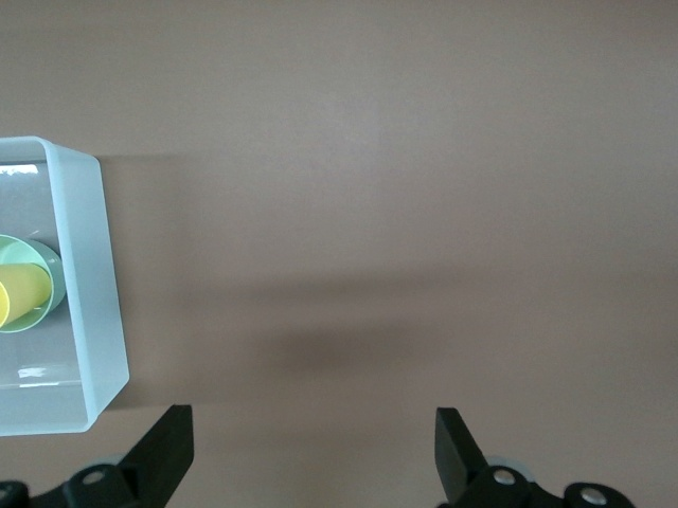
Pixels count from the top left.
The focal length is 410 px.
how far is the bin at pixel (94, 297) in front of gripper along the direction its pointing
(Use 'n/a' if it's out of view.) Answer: 318 mm.
